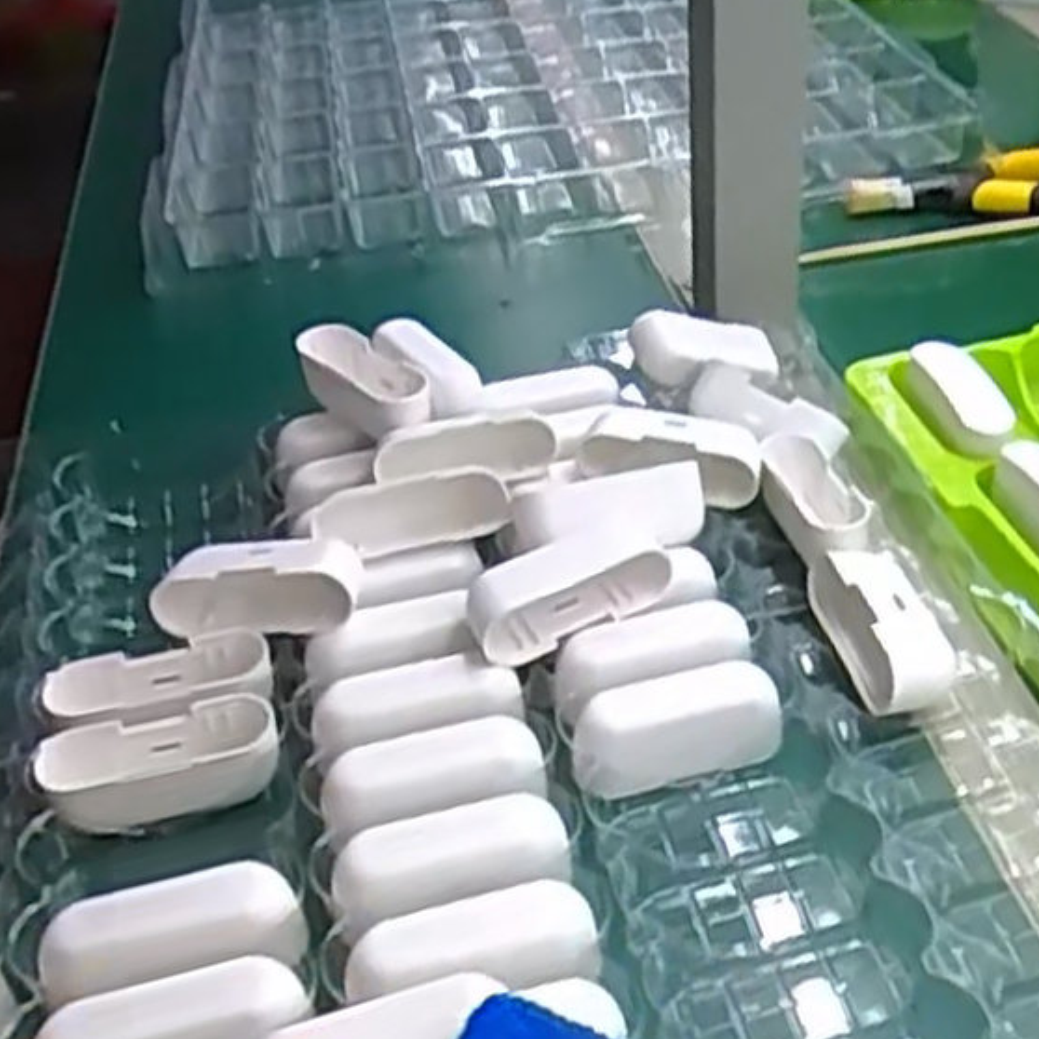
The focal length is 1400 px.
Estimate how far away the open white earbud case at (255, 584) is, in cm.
44.8
